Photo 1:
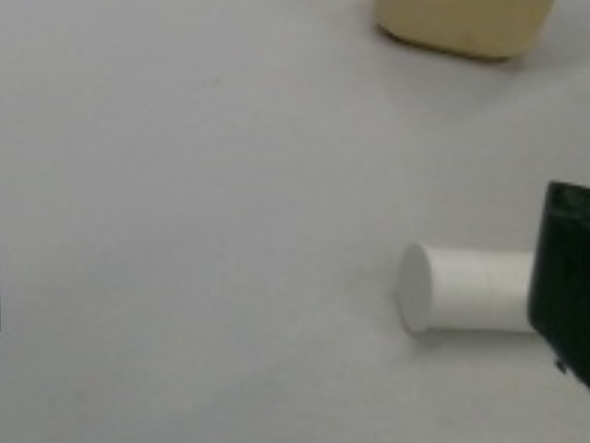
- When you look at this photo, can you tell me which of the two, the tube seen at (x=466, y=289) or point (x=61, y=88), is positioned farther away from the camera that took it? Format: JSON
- {"result": "point (x=61, y=88)"}
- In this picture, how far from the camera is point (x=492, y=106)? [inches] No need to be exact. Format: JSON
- {"result_in": 12}
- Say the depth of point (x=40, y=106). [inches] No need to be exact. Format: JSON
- {"result_in": 10}
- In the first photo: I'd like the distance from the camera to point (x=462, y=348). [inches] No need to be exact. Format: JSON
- {"result_in": 8}
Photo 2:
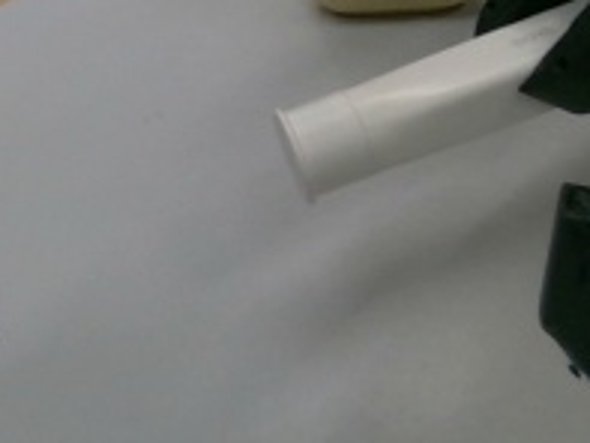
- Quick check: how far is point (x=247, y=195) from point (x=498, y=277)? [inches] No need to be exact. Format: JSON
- {"result_in": 3}
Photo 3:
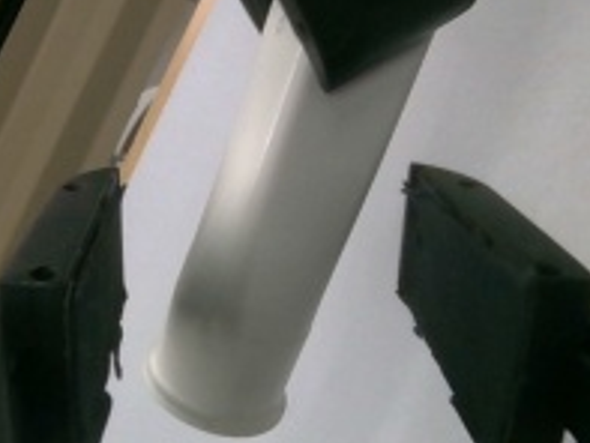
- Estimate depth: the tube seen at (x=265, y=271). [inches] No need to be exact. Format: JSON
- {"result_in": 4}
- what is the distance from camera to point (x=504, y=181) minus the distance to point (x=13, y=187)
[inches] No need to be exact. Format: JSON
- {"result_in": -46}
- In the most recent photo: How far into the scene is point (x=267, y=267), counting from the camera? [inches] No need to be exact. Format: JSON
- {"result_in": 4}
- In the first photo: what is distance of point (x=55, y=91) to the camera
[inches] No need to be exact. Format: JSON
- {"result_in": 11}
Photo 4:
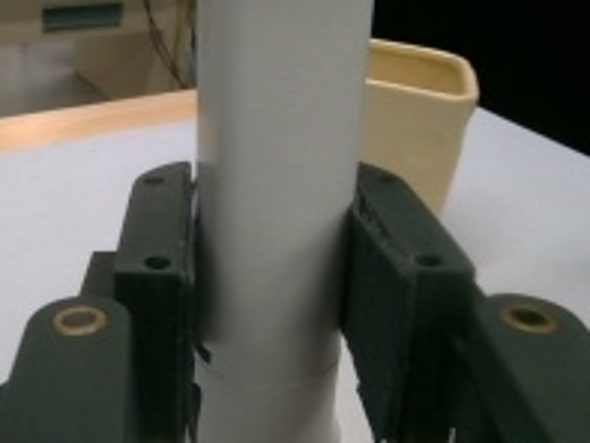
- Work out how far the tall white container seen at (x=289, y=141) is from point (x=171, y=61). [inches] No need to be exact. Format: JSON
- {"result_in": 68}
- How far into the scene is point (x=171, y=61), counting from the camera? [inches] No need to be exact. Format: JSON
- {"result_in": 68}
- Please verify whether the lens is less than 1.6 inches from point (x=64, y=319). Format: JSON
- {"result": false}
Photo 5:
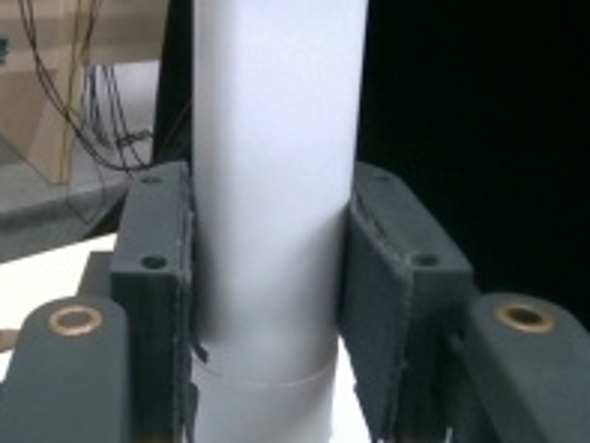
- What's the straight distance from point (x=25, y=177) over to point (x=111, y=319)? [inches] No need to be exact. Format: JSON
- {"result_in": 67}
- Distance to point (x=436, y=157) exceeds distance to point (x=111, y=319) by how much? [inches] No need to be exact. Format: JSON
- {"result_in": 42}
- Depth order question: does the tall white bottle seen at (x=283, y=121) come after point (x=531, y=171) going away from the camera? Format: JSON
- {"result": false}
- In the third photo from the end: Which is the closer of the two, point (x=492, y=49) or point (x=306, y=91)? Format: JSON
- {"result": "point (x=306, y=91)"}
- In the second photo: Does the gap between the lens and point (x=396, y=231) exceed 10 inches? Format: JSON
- {"result": false}
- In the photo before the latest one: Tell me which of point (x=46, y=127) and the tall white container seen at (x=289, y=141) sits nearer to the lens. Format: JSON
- {"result": "tall white container seen at (x=289, y=141)"}
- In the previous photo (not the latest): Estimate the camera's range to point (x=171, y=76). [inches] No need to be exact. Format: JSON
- {"result_in": 69}
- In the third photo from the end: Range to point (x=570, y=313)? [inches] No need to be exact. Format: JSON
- {"result_in": 3}
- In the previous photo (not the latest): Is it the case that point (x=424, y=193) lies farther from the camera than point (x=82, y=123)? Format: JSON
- {"result": false}
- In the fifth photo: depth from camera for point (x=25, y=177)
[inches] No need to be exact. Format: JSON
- {"result_in": 63}
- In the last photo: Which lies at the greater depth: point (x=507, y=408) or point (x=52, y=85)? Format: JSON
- {"result": "point (x=52, y=85)"}
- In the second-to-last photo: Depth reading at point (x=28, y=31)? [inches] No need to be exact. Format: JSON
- {"result_in": 56}
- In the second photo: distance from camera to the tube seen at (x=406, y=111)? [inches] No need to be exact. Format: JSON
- {"result_in": 7}
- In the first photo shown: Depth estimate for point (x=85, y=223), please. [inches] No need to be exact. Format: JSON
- {"result_in": 9}
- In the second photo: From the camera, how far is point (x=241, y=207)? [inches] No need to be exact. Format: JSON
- {"result_in": 9}
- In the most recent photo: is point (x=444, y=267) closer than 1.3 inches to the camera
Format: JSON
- {"result": false}
